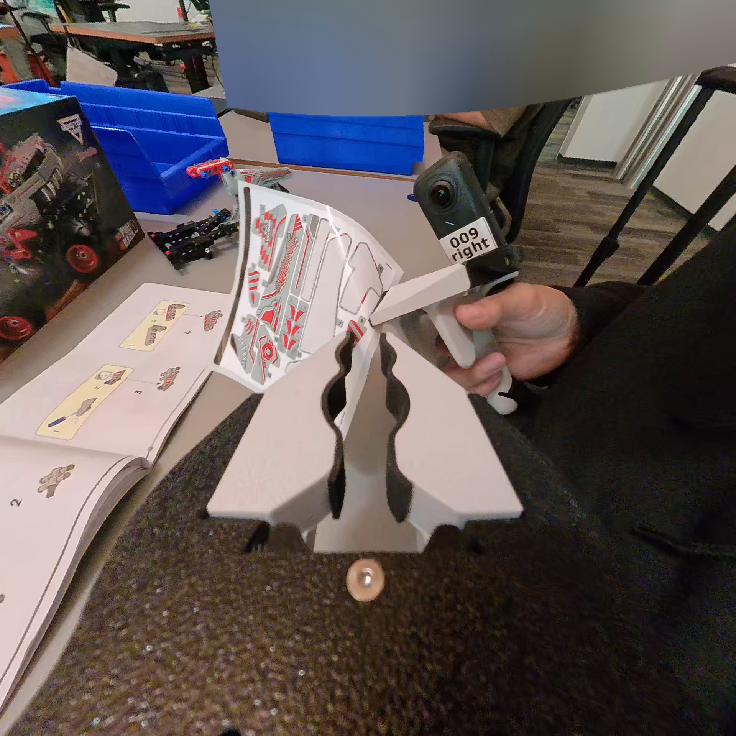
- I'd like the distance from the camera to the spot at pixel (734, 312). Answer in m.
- 0.149m.
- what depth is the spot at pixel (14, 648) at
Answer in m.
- 0.147m.
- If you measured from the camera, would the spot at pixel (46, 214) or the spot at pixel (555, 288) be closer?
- The spot at pixel (555, 288).
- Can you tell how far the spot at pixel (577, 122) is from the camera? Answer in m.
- 2.983m.
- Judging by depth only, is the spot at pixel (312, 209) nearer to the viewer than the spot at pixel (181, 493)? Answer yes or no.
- No.
